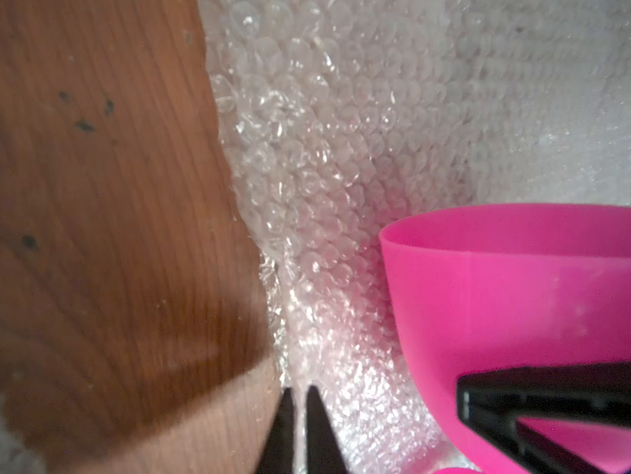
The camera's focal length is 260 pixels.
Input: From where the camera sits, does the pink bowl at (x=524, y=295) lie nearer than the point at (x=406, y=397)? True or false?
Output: True
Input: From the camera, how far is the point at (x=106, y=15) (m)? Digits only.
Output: 0.068
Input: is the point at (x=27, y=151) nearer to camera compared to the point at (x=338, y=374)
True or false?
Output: True
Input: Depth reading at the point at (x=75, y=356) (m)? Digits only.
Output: 0.074
